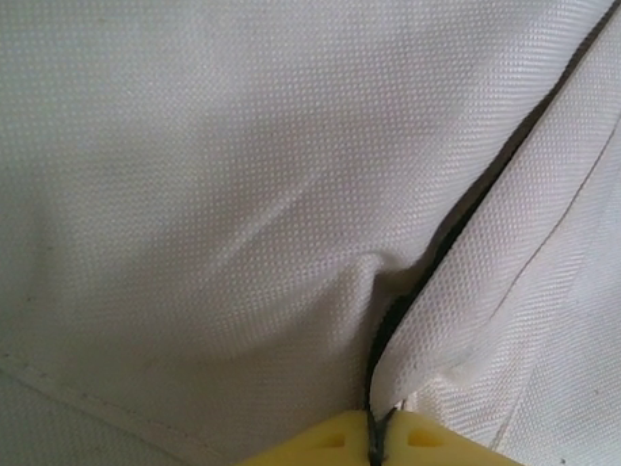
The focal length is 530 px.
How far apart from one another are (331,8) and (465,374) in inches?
3.07

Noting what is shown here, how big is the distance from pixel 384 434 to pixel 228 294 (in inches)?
1.44

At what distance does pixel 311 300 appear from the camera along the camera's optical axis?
100mm

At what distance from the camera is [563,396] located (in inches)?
5.25

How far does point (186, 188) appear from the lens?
0.318 ft

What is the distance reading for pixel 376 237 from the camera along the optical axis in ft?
0.327

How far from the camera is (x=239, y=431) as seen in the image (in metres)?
0.101

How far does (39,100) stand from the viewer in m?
0.087

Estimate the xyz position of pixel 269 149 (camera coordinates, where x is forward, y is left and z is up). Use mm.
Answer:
(100, 7, 15)

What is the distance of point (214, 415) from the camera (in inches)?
3.98

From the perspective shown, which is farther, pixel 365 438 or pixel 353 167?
pixel 353 167

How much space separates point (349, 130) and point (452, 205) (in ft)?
0.085

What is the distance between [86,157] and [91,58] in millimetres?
16

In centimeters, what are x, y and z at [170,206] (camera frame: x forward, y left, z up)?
(9.6, 2.5, 0.5)

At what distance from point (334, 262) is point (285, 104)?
3.1cm

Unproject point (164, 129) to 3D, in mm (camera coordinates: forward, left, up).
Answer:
(95, 25, 18)

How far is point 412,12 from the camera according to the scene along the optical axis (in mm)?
102

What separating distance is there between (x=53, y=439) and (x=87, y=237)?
0.037 metres

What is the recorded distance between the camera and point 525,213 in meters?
0.108

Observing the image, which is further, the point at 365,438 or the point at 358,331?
the point at 358,331
